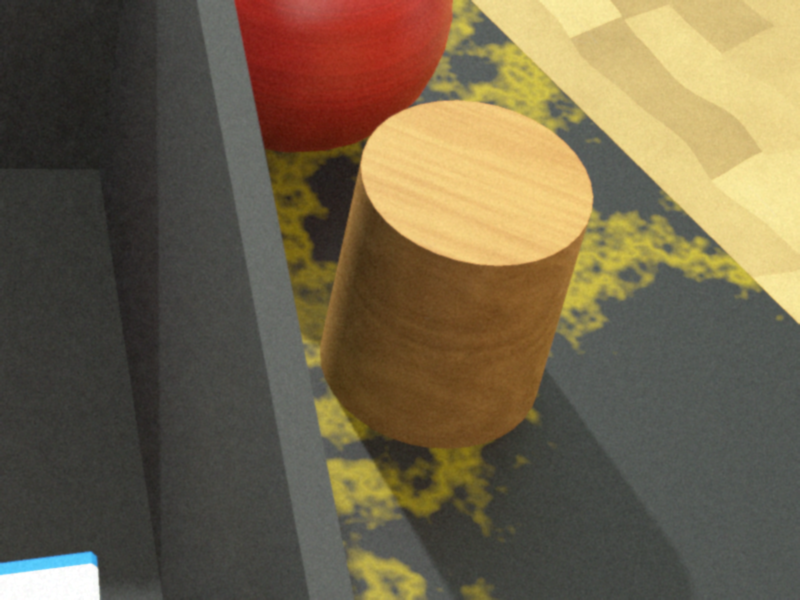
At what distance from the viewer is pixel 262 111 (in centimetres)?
73.9

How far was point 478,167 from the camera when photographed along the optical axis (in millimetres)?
695

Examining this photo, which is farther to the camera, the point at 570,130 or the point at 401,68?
the point at 570,130

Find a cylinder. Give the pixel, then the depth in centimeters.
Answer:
(453, 272), 67.6 centimeters

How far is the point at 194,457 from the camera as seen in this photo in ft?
2.069

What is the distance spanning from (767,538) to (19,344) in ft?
0.574

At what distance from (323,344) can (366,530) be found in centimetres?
5.2

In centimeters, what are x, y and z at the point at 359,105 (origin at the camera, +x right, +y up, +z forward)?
(-1.0, 4.6, 74.2)

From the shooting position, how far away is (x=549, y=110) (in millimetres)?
804

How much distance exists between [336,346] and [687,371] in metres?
0.089

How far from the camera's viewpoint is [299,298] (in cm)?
74.2

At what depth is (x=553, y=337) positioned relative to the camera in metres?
0.718

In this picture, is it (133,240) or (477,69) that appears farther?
(477,69)

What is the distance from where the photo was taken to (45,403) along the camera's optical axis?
702 millimetres

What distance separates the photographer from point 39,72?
73.0 cm

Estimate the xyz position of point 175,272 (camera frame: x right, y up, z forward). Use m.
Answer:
(-0.046, 0.006, 0.651)

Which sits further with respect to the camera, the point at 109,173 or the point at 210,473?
the point at 109,173

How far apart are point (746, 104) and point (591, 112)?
0.097 m
